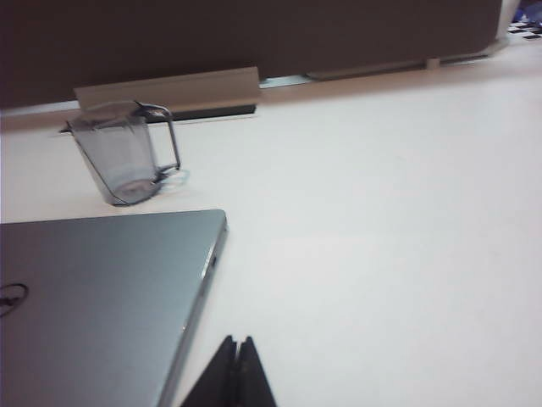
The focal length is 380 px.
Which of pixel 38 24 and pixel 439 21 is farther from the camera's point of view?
pixel 38 24

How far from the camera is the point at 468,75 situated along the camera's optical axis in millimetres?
654

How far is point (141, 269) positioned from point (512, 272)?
0.946 ft

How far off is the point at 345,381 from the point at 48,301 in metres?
0.232

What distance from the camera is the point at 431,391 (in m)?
0.223

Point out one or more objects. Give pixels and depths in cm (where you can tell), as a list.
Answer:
- cup (118, 153): 42.4 cm
- white cable tray (169, 89)

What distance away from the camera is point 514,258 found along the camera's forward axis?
0.299 meters

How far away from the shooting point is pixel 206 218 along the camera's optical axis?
0.368m

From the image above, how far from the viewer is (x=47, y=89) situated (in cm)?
80.3

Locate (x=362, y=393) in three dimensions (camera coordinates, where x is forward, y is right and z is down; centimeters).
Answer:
(22.7, 5.0, 11.2)

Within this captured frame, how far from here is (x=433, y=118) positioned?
53.4 cm

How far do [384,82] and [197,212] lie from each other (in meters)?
0.467

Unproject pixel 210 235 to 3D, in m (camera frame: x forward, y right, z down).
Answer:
(0.346, -0.059, 0.030)

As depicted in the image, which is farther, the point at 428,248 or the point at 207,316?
the point at 428,248

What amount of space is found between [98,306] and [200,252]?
86 millimetres

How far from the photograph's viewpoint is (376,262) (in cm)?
31.5

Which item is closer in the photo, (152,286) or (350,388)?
(350,388)

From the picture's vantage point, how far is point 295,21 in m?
0.666
